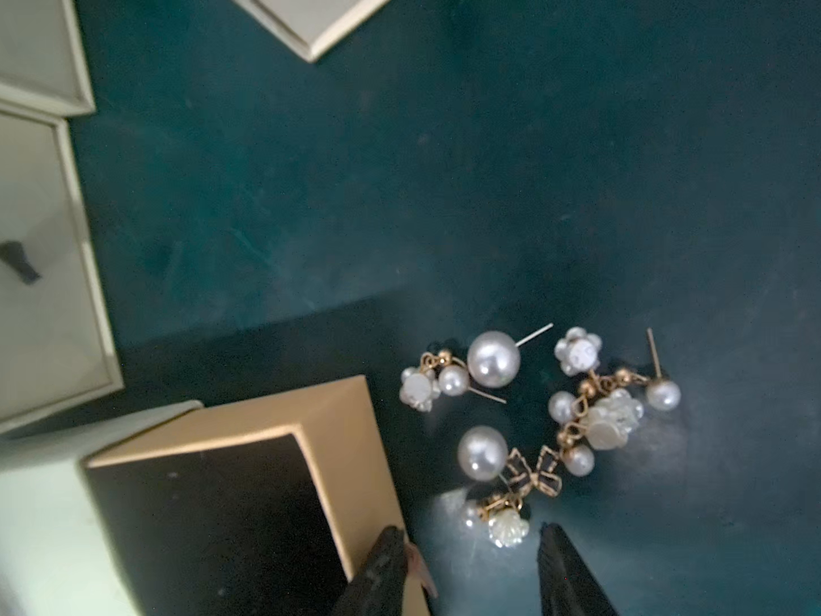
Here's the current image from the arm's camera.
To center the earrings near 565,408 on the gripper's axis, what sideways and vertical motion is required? right 2.9 centimetres, up 2.5 centimetres
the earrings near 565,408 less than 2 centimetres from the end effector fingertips nope
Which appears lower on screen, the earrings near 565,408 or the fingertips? the fingertips
